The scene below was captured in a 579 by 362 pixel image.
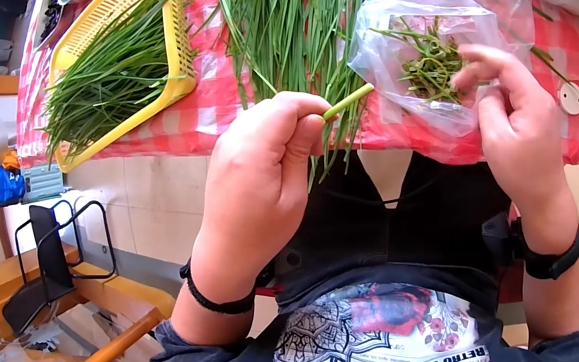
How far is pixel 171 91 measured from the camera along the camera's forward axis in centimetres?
29.1

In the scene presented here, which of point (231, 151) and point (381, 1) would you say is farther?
point (381, 1)

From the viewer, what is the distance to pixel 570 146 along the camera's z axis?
22.4 centimetres

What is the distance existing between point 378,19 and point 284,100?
0.173 m

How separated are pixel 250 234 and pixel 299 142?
0.067 m

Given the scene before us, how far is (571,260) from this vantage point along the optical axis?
6.48 inches

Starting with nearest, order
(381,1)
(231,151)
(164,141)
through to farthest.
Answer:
(231,151) → (381,1) → (164,141)

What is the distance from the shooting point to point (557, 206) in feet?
0.525

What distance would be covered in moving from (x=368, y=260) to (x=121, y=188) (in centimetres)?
154.5

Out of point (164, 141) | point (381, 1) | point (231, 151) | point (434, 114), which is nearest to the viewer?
point (231, 151)

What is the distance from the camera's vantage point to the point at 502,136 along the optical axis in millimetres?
176

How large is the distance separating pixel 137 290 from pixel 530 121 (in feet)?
5.678

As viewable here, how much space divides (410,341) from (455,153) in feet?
0.696

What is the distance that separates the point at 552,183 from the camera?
0.511 feet

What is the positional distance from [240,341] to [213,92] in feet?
1.008

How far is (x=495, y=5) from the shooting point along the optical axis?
0.225 metres

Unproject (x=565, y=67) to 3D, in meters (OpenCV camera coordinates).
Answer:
(0.319, -0.140, 0.209)

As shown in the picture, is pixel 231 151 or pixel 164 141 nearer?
pixel 231 151

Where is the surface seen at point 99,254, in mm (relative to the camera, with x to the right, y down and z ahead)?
(-1332, 488, 1669)

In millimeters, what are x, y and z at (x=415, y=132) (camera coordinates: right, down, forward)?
(133, -52, 288)

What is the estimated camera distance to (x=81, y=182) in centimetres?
164.5

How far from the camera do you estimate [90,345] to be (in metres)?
2.104
